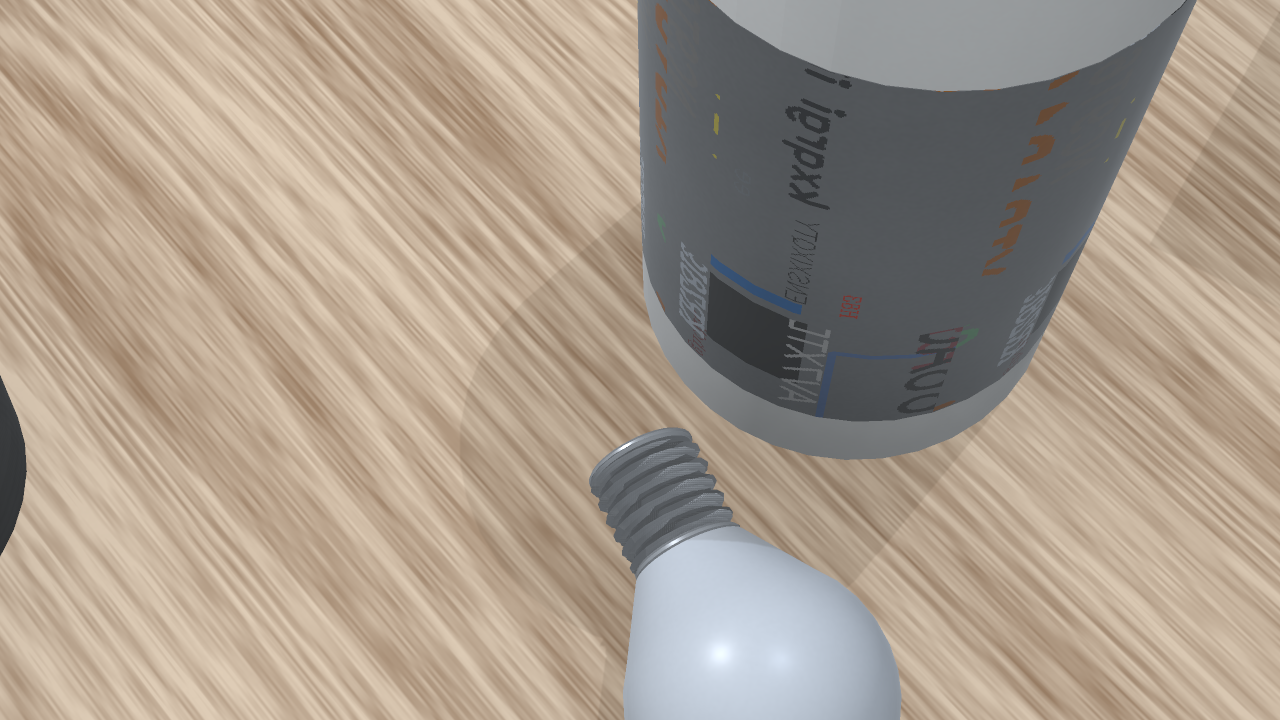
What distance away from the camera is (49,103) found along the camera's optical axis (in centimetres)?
29.5

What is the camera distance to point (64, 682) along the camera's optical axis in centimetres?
25.0

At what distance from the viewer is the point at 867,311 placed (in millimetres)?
220

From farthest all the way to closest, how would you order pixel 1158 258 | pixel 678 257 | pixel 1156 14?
pixel 1158 258, pixel 678 257, pixel 1156 14

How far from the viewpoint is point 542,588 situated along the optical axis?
0.256 meters

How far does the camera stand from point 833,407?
0.812ft

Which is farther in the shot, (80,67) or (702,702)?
(80,67)

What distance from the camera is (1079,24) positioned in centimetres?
16.8

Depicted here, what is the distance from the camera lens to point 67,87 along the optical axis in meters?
0.296

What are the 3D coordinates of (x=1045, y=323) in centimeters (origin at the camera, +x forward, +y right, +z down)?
(25.2, 6.0, -0.5)

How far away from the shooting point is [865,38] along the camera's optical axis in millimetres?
170

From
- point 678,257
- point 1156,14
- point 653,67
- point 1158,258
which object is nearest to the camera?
point 1156,14

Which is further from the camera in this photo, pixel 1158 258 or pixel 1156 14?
pixel 1158 258

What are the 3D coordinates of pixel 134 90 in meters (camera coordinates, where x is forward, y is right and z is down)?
(0.296, -0.088, -0.047)

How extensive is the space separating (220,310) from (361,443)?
3.4 cm

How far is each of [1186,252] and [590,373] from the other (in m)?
0.100

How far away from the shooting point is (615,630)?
253mm

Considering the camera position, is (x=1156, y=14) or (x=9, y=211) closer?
(x=1156, y=14)

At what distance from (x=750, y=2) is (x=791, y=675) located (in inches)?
3.36

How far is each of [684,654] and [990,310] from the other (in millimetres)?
61

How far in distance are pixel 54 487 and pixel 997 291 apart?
0.147 m

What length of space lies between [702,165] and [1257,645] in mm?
114

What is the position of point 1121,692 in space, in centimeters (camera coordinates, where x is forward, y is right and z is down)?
(24.8, 7.0, 4.9)
